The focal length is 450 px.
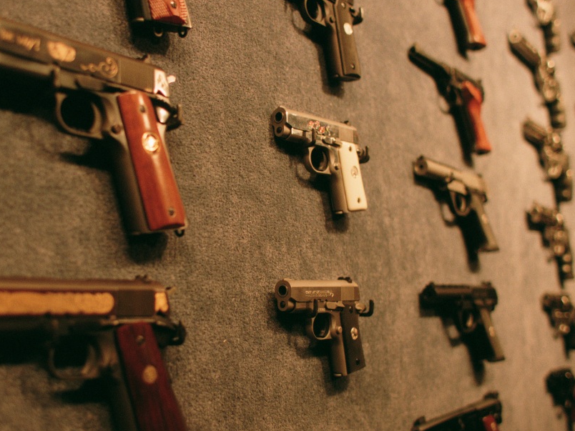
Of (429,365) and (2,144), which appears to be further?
(429,365)

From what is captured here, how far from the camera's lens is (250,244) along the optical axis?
4.25 ft

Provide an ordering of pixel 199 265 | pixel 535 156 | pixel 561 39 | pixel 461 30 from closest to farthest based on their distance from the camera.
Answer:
1. pixel 199 265
2. pixel 461 30
3. pixel 535 156
4. pixel 561 39

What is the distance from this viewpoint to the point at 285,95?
5.01 feet

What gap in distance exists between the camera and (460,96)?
249 cm

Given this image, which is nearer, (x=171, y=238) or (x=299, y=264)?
(x=171, y=238)

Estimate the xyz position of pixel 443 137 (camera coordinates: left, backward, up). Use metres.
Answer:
(-0.80, -2.41, 0.40)

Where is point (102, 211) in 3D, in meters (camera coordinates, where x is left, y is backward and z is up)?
(0.42, -0.99, 0.01)

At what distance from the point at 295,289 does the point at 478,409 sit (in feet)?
4.34

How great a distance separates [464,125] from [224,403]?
80.4 inches

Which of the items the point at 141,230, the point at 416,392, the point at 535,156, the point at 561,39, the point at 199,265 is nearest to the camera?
the point at 141,230

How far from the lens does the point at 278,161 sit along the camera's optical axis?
56.9 inches

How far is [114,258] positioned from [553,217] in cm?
312

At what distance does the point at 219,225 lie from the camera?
123 centimetres

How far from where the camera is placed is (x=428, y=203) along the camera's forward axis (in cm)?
219

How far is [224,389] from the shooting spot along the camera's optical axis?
3.74 feet

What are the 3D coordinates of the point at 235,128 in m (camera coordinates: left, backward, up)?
(0.16, -1.33, 0.26)

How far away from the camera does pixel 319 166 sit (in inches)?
62.5

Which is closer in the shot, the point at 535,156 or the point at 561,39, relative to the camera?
the point at 535,156

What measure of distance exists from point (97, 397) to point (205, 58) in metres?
0.94

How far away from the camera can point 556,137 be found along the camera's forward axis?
3555mm

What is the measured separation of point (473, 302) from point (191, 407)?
1.57m

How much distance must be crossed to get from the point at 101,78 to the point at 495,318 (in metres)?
2.32
